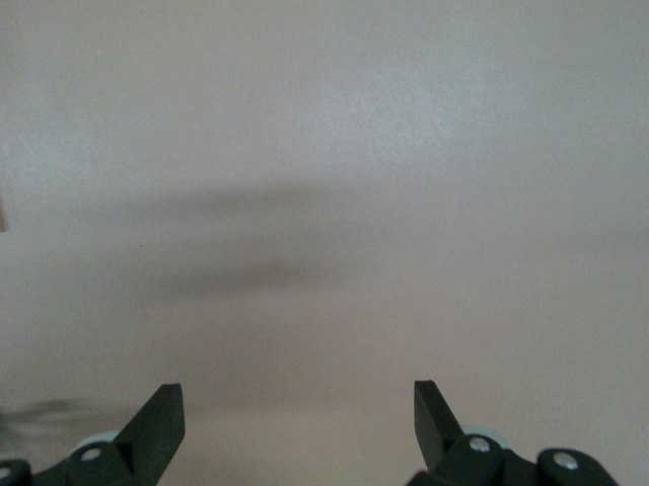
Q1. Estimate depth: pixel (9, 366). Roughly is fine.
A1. I'd say 57 cm.

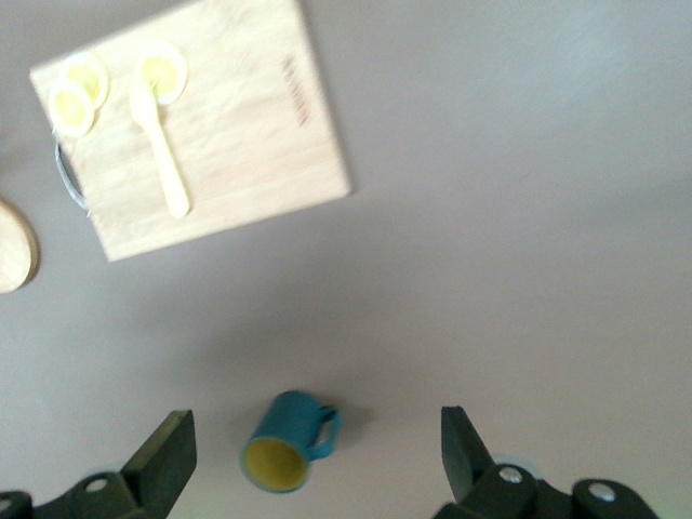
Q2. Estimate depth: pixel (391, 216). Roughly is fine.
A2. I'd say 48 cm.

